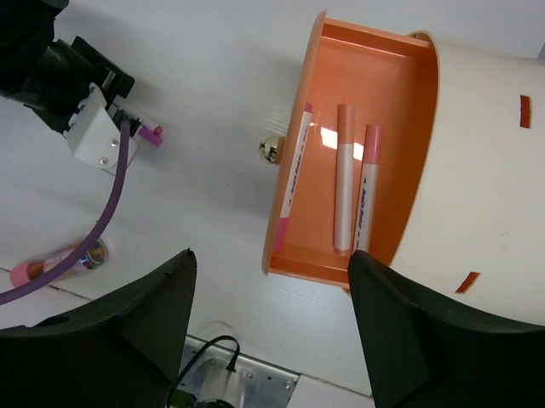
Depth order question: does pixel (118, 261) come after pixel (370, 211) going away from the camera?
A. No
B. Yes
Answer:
B
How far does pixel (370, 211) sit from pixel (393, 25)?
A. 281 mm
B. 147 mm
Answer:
A
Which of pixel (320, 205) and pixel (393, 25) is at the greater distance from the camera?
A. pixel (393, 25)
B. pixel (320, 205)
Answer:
A
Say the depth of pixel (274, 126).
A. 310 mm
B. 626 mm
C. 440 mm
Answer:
C
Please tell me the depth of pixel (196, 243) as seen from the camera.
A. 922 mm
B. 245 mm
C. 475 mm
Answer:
C
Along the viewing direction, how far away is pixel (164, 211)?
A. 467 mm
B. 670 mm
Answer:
A
